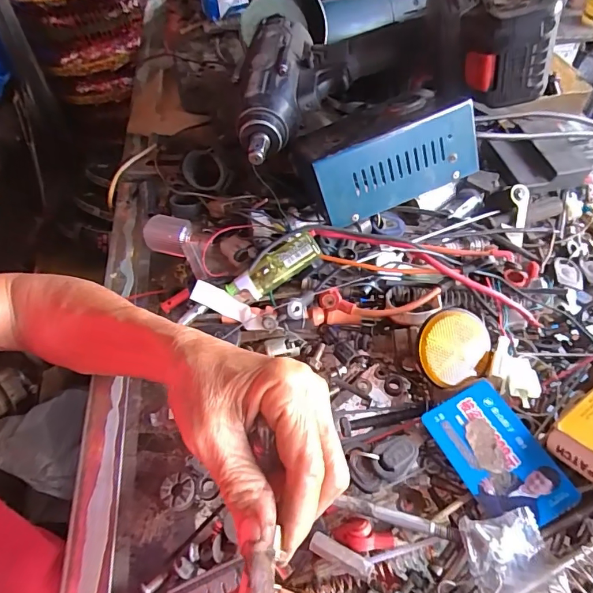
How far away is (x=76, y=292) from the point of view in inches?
12.99

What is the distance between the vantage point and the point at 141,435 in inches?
12.65

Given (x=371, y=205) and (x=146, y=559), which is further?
(x=371, y=205)

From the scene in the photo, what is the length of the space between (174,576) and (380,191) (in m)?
0.31

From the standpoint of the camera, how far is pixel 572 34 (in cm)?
164.1

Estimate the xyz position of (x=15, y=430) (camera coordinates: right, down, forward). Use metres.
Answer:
(-0.619, 0.295, 0.971)

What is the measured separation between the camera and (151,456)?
0.31m

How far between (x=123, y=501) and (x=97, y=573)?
4.2cm

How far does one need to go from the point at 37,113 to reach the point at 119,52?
11.01 inches

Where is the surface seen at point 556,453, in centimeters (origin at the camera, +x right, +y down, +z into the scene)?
(16.1, 9.7, 27.3)

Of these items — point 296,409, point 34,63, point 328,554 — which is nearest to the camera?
point 296,409

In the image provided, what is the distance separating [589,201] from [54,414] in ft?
3.68

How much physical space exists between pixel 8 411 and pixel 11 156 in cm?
62.2

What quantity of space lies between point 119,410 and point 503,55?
0.39 meters

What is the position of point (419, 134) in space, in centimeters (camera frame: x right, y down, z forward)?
(9.5, -12.5, 34.1)

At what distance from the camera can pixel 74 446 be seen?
0.99m

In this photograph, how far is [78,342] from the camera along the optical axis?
317mm

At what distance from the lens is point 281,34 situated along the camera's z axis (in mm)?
412

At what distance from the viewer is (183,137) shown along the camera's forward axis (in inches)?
19.44

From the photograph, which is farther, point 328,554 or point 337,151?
point 337,151

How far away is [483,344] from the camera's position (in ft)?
1.03

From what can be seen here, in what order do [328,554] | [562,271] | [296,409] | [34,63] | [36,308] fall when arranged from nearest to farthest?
[296,409]
[328,554]
[36,308]
[562,271]
[34,63]

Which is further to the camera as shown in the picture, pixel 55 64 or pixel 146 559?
pixel 55 64
